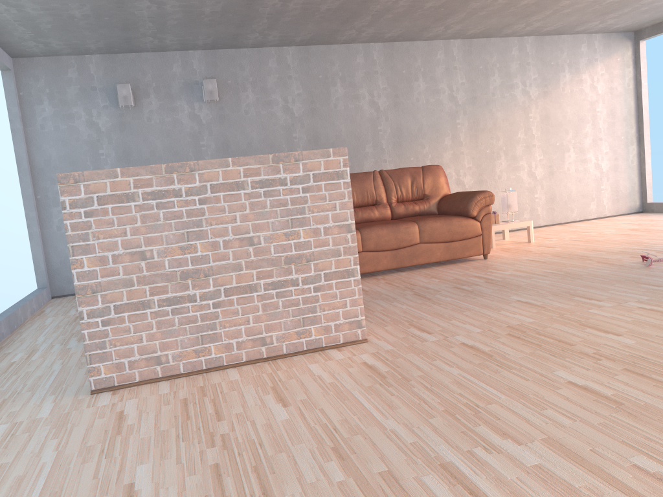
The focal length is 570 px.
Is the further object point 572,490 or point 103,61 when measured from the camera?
point 103,61

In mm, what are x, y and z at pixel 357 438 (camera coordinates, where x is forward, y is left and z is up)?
(1971, -90, -652)

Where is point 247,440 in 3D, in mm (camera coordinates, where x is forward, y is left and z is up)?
(2054, 300, -687)

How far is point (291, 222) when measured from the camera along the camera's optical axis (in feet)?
9.72

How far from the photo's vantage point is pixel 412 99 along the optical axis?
6989mm

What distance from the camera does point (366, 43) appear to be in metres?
6.77

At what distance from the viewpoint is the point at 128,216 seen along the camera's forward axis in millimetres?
2740

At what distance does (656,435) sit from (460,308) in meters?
1.92

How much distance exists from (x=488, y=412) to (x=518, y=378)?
37cm

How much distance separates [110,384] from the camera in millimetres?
2776

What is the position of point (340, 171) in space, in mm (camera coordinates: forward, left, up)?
(3013, -46, 406)

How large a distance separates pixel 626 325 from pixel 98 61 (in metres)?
5.51

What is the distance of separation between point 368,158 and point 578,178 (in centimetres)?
302

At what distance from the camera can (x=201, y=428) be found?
2.20 metres

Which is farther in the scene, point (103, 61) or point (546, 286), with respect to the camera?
point (103, 61)

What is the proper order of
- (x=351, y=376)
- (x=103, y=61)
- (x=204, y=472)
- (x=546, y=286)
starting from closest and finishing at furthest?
(x=204, y=472) < (x=351, y=376) < (x=546, y=286) < (x=103, y=61)

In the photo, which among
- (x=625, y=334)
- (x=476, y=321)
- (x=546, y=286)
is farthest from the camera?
(x=546, y=286)

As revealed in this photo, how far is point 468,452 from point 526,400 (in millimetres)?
463

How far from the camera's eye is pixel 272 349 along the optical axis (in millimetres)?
2986

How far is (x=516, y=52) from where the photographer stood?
734 centimetres

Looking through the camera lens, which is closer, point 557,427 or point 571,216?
point 557,427

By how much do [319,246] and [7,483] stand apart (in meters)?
1.70

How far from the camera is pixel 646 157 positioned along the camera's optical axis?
7917 millimetres
